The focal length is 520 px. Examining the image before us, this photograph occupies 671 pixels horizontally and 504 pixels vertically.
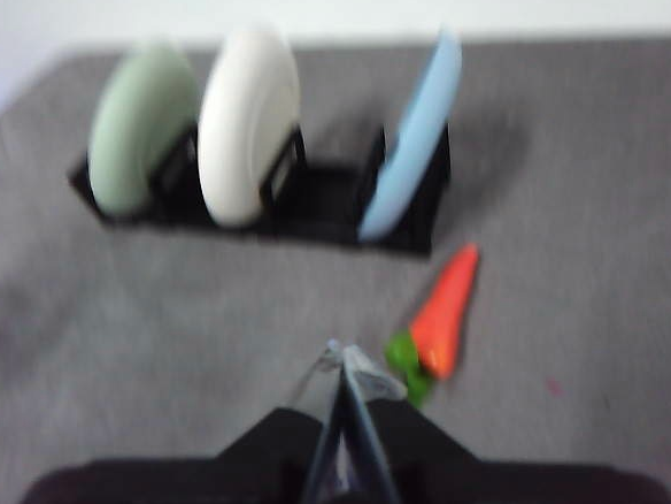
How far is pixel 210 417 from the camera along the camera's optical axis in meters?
0.442

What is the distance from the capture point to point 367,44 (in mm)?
787

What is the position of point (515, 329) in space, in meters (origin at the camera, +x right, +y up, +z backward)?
(0.152, -0.066, -0.435)

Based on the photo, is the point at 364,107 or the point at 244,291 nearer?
the point at 244,291

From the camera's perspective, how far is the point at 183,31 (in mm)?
884

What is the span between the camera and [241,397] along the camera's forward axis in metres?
0.449

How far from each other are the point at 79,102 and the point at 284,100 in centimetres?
51.2

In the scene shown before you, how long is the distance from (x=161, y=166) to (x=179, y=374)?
22.1 centimetres

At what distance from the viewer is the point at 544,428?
38.1 cm

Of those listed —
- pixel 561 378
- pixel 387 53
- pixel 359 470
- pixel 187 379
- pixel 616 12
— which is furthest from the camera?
pixel 387 53

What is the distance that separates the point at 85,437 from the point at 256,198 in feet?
0.858

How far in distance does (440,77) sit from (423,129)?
39 mm

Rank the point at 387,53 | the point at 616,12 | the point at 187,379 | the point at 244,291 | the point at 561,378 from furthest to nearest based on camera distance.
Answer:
the point at 387,53
the point at 616,12
the point at 244,291
the point at 187,379
the point at 561,378

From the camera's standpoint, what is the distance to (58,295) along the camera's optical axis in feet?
1.893

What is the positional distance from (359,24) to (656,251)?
528 mm

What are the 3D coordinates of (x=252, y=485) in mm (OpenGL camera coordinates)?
(-9, -25, -55)

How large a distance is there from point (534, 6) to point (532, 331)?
462mm

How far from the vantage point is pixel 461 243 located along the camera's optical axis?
0.506 meters

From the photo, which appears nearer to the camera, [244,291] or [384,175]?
[384,175]

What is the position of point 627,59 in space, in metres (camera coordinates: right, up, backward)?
(0.352, 0.232, -0.624)

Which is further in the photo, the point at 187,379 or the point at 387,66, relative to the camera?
the point at 387,66

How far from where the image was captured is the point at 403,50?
2.467 ft

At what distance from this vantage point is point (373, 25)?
2.527 ft
